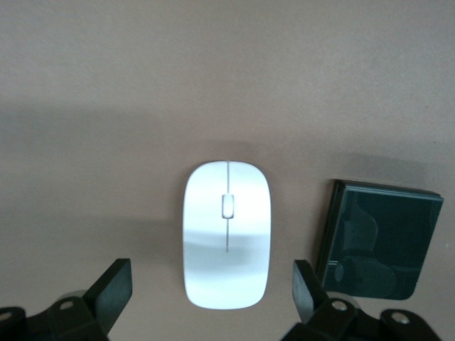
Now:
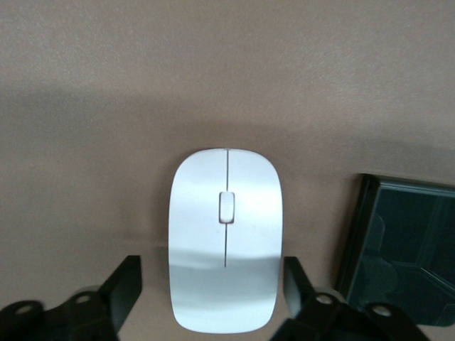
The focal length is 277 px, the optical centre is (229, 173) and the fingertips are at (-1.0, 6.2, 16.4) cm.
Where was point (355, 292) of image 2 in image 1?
[329, 274]
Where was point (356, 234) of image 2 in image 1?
[329, 227]
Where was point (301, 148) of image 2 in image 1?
[284, 160]
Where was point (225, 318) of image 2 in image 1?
[227, 294]
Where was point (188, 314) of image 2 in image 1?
[198, 291]
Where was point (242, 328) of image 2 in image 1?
[241, 305]
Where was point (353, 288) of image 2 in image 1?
[328, 270]
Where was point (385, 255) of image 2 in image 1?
[351, 244]
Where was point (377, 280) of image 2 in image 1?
[345, 265]
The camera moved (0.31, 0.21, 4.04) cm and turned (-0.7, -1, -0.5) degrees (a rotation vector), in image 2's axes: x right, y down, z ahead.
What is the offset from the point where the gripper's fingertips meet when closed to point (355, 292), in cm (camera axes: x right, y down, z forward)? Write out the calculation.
In image 1: (329, 274)
Lens distortion: small
Corrected for the turn = (329, 274) rotated by (0.7, 1, 0.5) degrees = (333, 272)
Shift in x = 333 - 355 = -22 px
Pixels from centre = 333 - 229 = 104 px
Depth = (focal length * move right - pixels from centre * move ahead) / shift = (277 * 0.31 - 104 * 4.04) / (-22) = (85.87 - 420.16) / (-22) = -334.29 / (-22) = 15.2 cm
Right of the camera = (x - centre x) * depth / focal length = (355 - 229) * 15.2 / 277 = 6.9 cm
Down from the camera = (y - centre y) * depth / focal length = (292 - 173) * 15.2 / 277 = 6.5 cm
From the fingertips = (right, down, depth) - fingertips = (6.9, 6.5, 15.2) - (-1.0, 6.2, 16.4) = (7.9, 0.3, -1.2) cm
Between the fingers? no
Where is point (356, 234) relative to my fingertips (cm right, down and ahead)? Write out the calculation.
In image 1: (329, 227)
Lens distortion: small
Corrected for the turn = (329, 227) rotated by (0.7, 1, 0.5) degrees = (334, 225)
Shift in x = 334 - 356 = -22 px
Pixels from centre = 334 - 229 = 105 px
Depth = (focal length * move right - pixels from centre * move ahead) / shift = (277 * 0.31 - 105 * 4.04) / (-22) = (85.87 - 424.2) / (-22) = -338.33 / (-22) = 15.4 cm
Right of the camera = (x - centre x) * depth / focal length = (356 - 229) * 15.4 / 277 = 7.1 cm
Down from the camera = (y - centre y) * depth / focal length = (234 - 173) * 15.4 / 277 = 3.4 cm
From the fingertips = (right, down, depth) - fingertips = (7.1, 3.4, 15.4) - (-1.0, 6.2, 16.4) = (8.1, -2.8, -1.0) cm
Between the fingers? no
